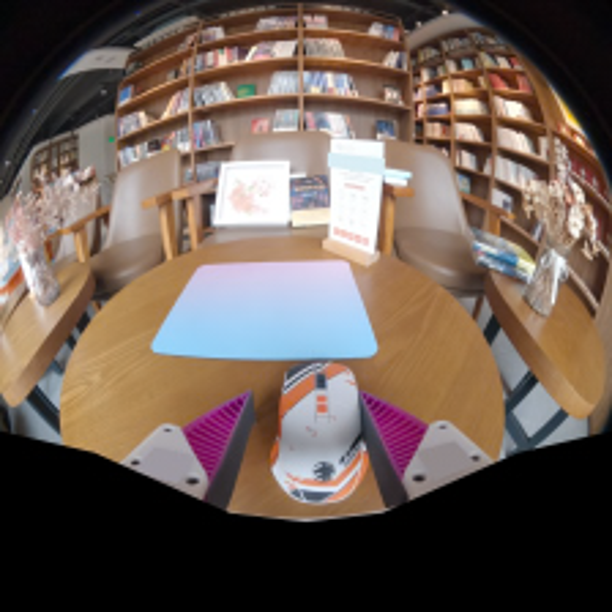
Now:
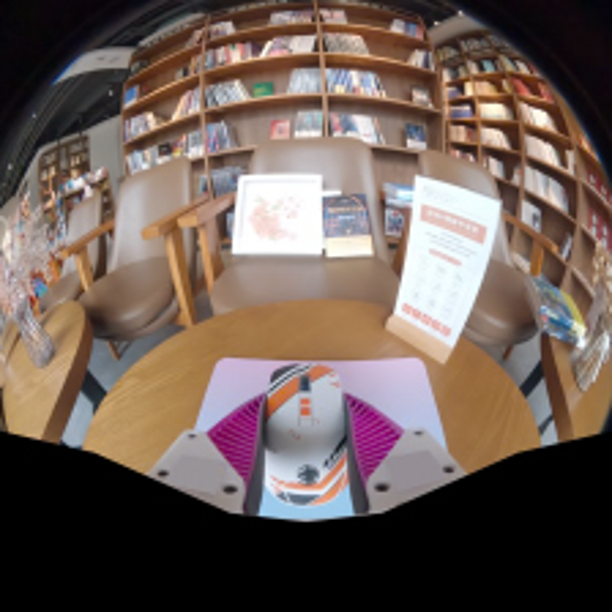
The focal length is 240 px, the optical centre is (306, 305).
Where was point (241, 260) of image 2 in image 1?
[221, 230]
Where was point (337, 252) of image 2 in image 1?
[301, 222]
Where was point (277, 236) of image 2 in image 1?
[251, 210]
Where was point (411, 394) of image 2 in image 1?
[335, 278]
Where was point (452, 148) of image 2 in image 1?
[427, 144]
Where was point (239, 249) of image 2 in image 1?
[219, 221]
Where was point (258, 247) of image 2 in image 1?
[235, 220]
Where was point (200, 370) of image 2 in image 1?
[185, 273]
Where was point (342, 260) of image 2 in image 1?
[305, 229]
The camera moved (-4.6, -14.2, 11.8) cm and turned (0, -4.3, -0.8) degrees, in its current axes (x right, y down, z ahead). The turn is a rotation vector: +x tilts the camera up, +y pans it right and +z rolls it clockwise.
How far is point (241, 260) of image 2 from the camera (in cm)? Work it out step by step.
In image 1: (221, 230)
Lens distortion: too large to triangulate
Estimated depth ≈ 73.4 cm
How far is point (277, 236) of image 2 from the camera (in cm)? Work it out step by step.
In image 1: (251, 210)
Lens distortion: too large to triangulate
Estimated depth ≈ 75.7 cm
